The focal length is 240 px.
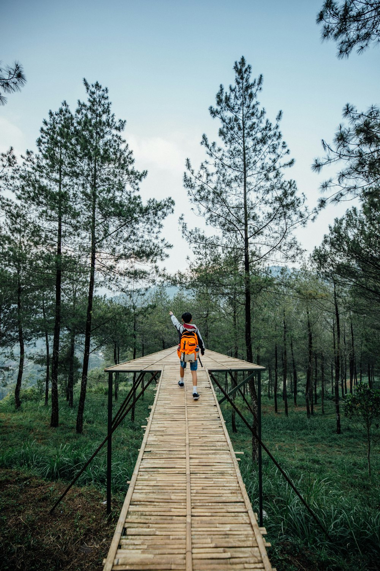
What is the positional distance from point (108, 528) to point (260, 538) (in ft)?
13.3

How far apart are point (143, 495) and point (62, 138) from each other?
43.3ft

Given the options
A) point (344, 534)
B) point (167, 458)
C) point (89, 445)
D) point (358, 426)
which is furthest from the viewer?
point (358, 426)

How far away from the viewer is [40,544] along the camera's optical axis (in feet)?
14.7

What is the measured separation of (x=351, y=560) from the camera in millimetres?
4527

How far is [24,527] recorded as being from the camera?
4859 millimetres

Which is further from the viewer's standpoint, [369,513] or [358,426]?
[358,426]

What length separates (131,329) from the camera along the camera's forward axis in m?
12.2

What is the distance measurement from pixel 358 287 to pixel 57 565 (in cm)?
1191

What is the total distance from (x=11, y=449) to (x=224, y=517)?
8337mm

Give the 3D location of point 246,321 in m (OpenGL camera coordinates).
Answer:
(2.26, -1.43, -9.71)

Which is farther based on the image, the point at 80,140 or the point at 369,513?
the point at 80,140

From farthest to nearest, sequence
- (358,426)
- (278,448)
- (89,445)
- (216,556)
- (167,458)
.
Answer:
(358,426)
(278,448)
(89,445)
(167,458)
(216,556)

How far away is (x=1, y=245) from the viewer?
10539 millimetres

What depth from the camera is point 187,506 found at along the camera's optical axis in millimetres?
3238

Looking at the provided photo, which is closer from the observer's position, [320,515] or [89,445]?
[320,515]

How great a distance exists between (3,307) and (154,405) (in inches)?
445

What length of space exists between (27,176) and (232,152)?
8611 millimetres

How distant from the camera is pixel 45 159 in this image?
10.8 meters

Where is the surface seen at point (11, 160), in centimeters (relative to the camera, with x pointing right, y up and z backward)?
(-653, 456, -894)

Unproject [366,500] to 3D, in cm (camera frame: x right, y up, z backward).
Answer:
(510, -622, -708)

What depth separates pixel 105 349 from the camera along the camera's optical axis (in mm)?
24797

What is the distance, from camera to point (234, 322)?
15.8 meters
